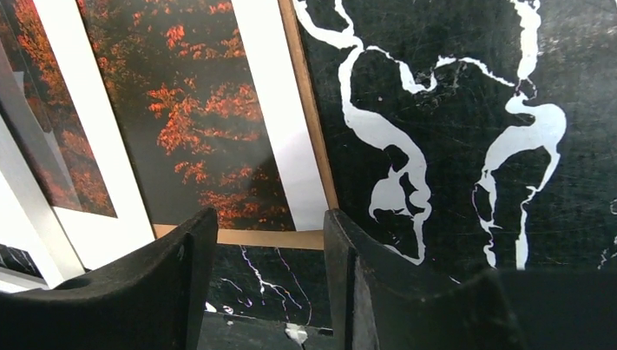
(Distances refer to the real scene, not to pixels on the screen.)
Point x=531, y=235 lies at a distance from point x=351, y=251 of about seven centimetres.
From the camera's viewpoint, the closer of point x=49, y=268 and point x=54, y=3 is point x=54, y=3.
Point x=374, y=23 lies at roughly eleven centimetres from the camera.
As for point x=429, y=66 and point x=263, y=128, the farther away is point x=263, y=128.
The distance between the lens and point x=351, y=251 is ten centimetres.
Between point x=49, y=268 and point x=374, y=23, the distance is twenty-five centimetres.
Point x=531, y=235 has a depth from the camera of thirteen centimetres.
